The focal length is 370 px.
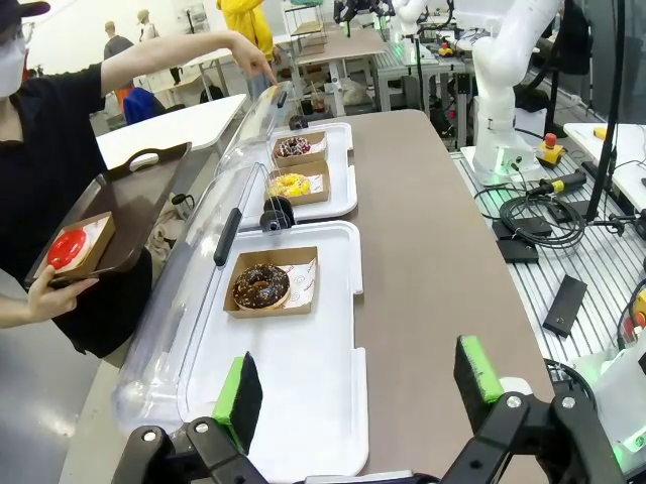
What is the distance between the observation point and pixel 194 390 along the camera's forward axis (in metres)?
0.471

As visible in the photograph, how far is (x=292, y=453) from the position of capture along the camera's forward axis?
38.5cm

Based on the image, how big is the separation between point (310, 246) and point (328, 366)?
0.722 ft

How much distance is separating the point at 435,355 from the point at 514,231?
0.483 m

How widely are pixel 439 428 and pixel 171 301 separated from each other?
34.0 cm

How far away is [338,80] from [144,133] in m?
1.265

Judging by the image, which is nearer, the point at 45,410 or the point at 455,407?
the point at 455,407

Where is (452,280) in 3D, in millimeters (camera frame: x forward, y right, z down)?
(556, 207, 54)

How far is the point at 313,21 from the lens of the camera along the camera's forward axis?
285.5 cm

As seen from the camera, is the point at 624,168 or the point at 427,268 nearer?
the point at 427,268

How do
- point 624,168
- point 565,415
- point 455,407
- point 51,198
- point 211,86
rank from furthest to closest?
point 211,86
point 624,168
point 51,198
point 455,407
point 565,415

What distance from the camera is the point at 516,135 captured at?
3.028ft

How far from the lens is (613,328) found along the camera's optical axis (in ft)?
1.820

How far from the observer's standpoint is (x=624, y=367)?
0.391m

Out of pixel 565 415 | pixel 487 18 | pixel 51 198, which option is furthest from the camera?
pixel 487 18

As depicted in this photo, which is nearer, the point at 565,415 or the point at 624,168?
the point at 565,415

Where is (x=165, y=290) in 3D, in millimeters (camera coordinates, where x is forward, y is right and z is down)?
(384, -176, 49)

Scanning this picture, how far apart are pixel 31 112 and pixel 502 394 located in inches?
29.20

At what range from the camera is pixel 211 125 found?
1382 millimetres

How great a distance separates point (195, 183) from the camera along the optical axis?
106.35 inches

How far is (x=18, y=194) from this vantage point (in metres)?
0.452

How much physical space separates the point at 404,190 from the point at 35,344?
2359 millimetres

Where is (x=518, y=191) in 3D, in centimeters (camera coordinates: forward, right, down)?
(93.0, 55.6, -15.9)
